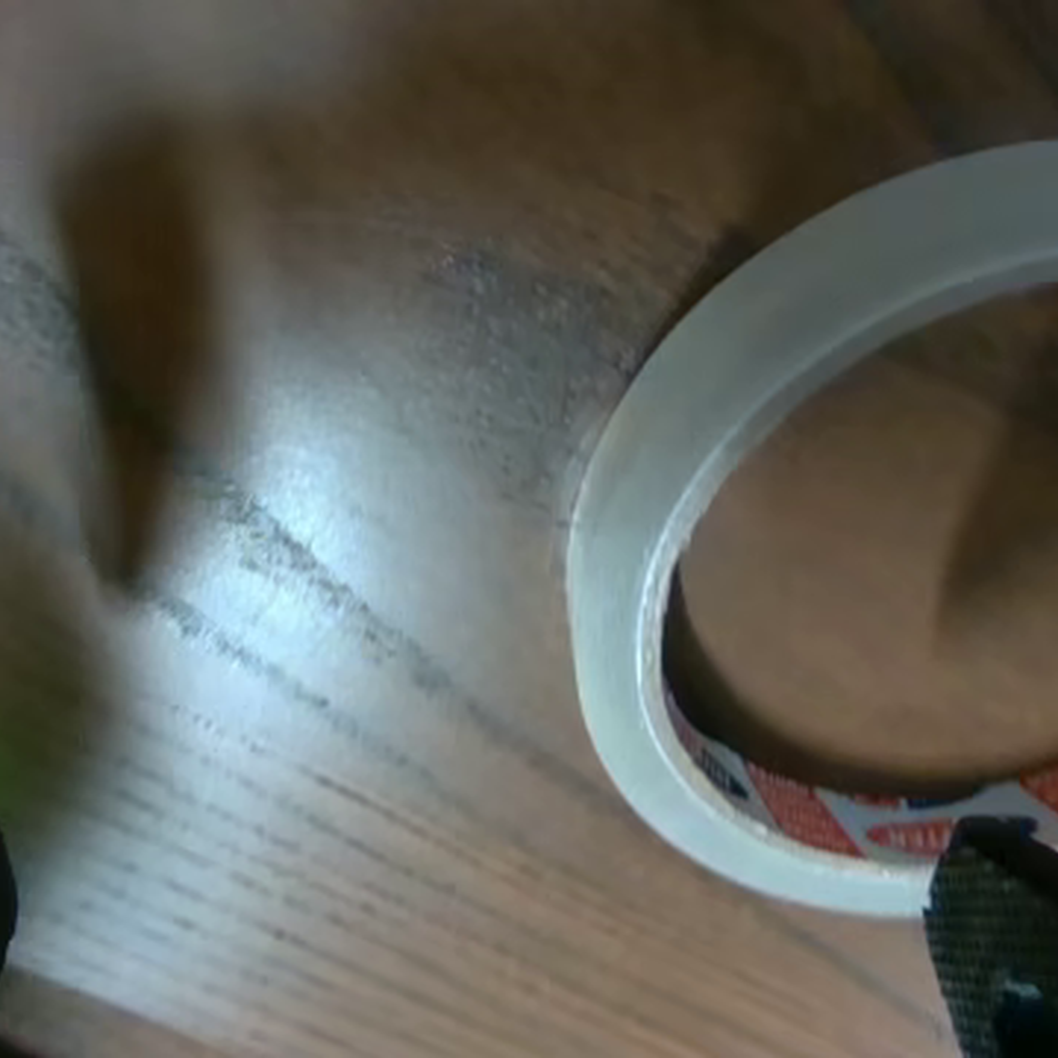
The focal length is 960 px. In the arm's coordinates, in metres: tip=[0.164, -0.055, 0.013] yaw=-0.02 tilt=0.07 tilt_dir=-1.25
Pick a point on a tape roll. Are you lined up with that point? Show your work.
Tape roll: at (1033, 216)
Going straight down, the gripper lands at: (450, 687)
Offset right in the image: about 0.050 m
Offset up in the image: about 0.060 m
Image right, in the arm's axes = (cos(yaw), sin(yaw)) = (cos(-0.02), sin(-0.02)) = (1.000, -0.020)
Image up, in the arm's axes = (-sin(yaw), cos(yaw)) = (0.020, 1.000)
Move = offset right * image right + offset up * image up = 0.050 * (1.000, -0.020) + 0.060 * (0.020, 1.000) = (0.051, 0.059) m
New position = tip + move = (0.164, -0.055) + (0.051, 0.059) = (0.215, 0.004) m
Length of the move = sqrt(0.051^2 + 0.059^2) = 0.078 m
Lined up (within 0.02 m)? 0.078 >= 0.02, so no
